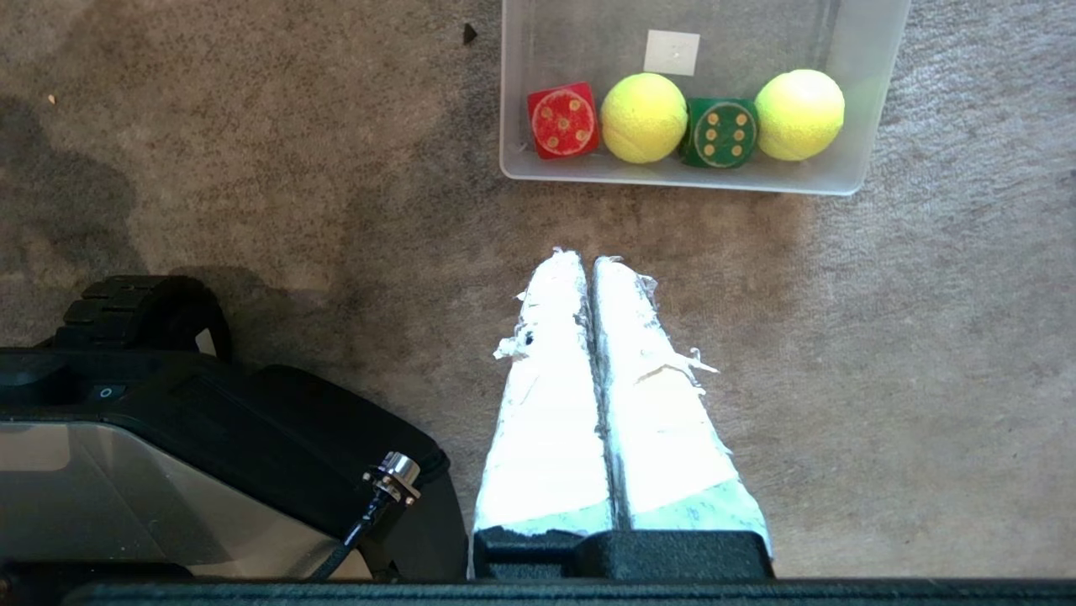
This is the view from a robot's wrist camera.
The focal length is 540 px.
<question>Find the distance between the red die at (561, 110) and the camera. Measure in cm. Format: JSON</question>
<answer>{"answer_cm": 39.4}</answer>
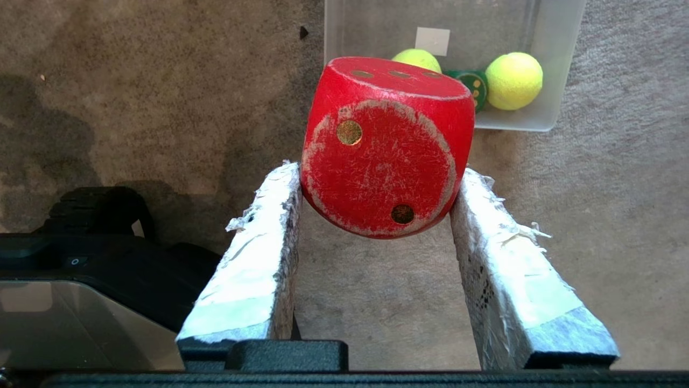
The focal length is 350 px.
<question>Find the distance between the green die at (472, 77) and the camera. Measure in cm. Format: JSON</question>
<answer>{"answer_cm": 39.3}</answer>
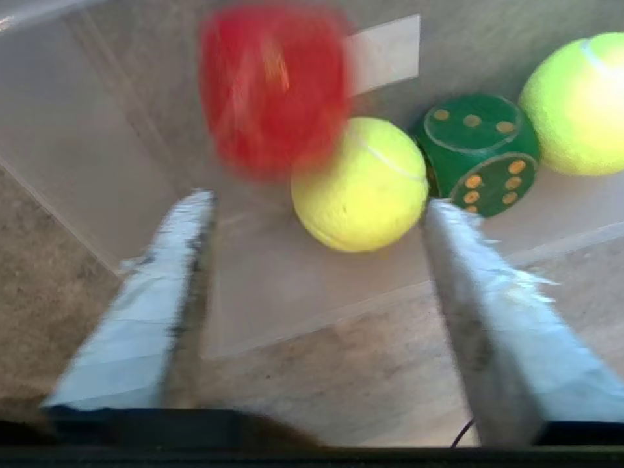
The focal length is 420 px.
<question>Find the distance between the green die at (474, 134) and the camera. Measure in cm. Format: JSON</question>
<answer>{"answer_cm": 19.1}</answer>
